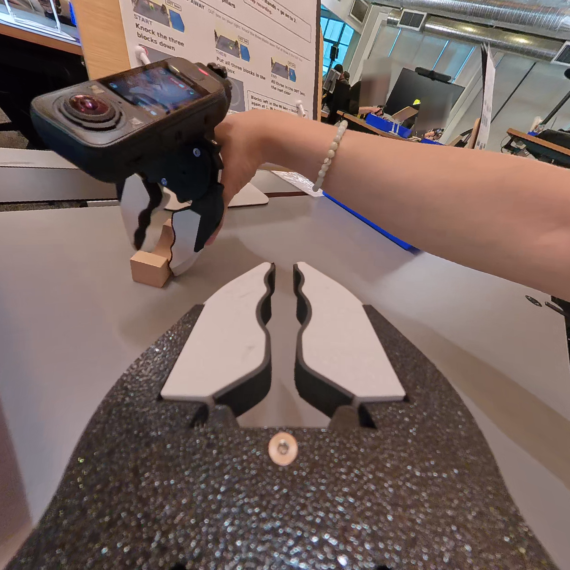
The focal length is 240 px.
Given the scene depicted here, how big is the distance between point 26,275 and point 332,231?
17.40 inches

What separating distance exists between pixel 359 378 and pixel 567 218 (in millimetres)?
225

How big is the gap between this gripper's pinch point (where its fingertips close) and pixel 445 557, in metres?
0.121

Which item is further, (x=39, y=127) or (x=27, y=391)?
(x=27, y=391)

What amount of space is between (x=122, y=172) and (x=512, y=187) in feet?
0.868

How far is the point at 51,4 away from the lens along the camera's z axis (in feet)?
3.377

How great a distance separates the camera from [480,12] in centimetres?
419.7

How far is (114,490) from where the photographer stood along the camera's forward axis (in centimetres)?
4.3

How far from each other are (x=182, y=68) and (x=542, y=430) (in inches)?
19.25

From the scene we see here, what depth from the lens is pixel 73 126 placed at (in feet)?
0.363

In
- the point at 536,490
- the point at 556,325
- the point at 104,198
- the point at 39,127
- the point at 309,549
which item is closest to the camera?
the point at 309,549

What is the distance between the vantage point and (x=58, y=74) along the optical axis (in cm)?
103.2

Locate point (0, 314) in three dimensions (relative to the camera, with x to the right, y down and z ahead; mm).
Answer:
(-225, 23, 189)

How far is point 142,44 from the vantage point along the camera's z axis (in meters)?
0.246

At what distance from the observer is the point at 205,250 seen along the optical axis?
12.75 inches

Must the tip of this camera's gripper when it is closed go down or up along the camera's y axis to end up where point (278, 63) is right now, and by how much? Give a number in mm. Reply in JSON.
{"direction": "up", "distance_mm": 315}

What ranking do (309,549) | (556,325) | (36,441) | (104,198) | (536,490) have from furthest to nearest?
(556,325) → (104,198) → (536,490) → (36,441) → (309,549)

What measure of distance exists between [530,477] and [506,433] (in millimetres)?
38

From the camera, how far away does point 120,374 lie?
185mm

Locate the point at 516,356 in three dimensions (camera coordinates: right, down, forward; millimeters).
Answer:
(353, 110, 365)

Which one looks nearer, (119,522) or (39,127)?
(119,522)

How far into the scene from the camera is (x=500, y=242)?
0.194 m

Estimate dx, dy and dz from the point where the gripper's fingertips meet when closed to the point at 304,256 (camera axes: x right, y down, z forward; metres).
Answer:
(0.033, -0.035, 0.246)

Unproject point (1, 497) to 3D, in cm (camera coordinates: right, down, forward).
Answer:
(-14.9, 11.2, 12.6)

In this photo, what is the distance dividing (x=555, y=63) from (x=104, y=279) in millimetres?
7852

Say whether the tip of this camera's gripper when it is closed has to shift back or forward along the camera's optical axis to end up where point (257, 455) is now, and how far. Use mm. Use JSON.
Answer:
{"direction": "back", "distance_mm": 95}

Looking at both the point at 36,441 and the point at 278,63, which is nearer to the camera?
the point at 36,441
